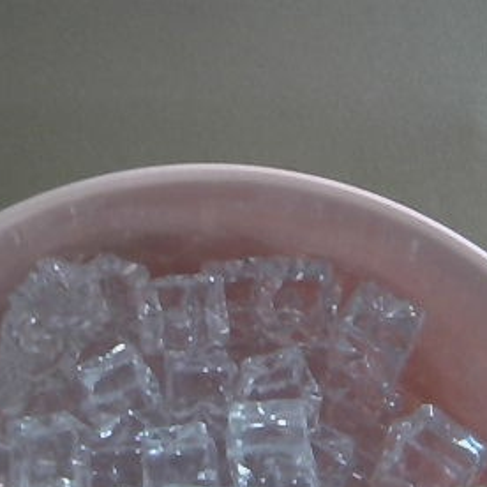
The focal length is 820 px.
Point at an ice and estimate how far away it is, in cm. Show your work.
Position in the image: (269, 436)
Edges: (231, 471), (313, 457)
Span in the image = sqrt((313 - 231)^2 + (471 - 457)^2) = 83 px
Actual span ≈ 2.2 cm
Distance = focal length * actual span / span in the image = 820 * 2.2 / 83 = 21.7 cm
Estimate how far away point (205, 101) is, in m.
0.28
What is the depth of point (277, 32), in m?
0.28
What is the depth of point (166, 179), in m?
0.18
